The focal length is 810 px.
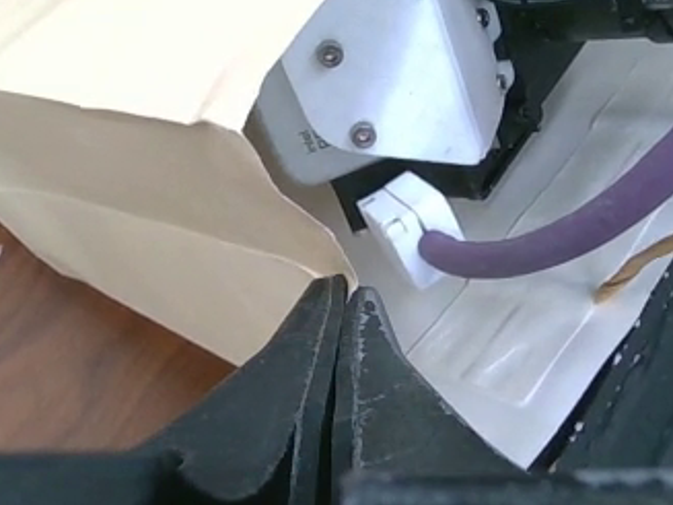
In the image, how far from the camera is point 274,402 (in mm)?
92

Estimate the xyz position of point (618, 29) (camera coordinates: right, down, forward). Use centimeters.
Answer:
(7.6, -6.0, 20.7)

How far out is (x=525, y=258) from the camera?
0.14 m

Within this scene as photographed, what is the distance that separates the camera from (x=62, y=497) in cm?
3.4

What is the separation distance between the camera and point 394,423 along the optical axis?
8.5 centimetres

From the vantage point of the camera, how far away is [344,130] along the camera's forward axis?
16.9cm

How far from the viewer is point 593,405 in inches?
15.94

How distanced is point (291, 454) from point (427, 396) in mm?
21

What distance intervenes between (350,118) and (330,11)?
0.02 m

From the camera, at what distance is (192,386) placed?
375 millimetres

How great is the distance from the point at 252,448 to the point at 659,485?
0.05 metres

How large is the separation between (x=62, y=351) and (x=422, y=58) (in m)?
0.26

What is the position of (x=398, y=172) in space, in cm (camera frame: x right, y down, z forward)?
(1.4, -1.8, 18.1)

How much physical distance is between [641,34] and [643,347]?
253mm

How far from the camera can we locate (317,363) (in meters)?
0.10

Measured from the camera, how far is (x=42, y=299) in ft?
1.23

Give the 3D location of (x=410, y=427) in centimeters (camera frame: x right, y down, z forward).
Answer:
(0.8, 1.7, 8.3)

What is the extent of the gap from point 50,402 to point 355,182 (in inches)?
9.36
